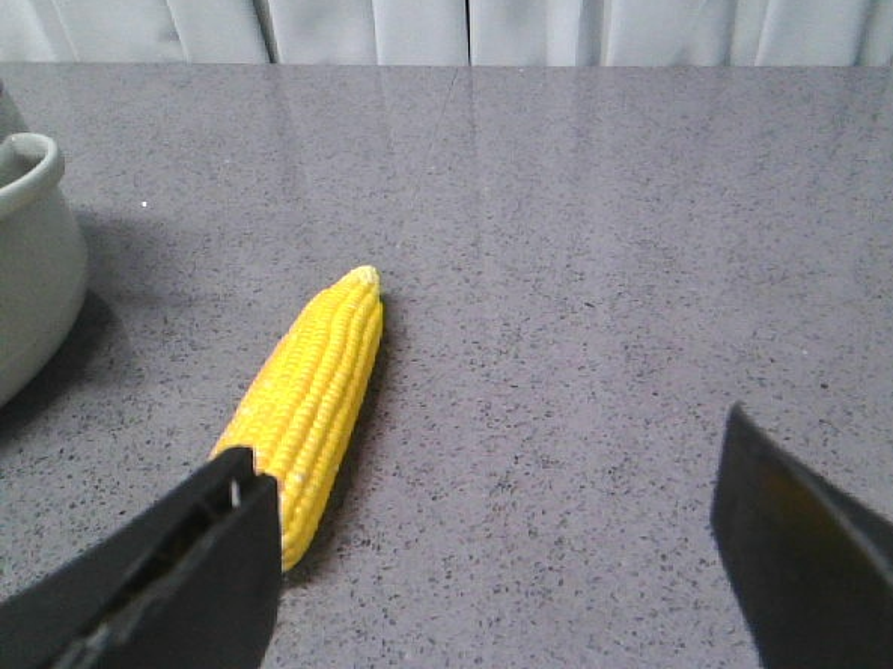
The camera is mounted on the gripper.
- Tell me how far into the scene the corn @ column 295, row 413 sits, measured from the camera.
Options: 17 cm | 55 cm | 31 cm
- 31 cm
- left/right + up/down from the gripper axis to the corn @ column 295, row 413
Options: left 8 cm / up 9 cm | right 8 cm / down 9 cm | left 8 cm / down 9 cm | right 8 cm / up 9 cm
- left 8 cm / down 9 cm
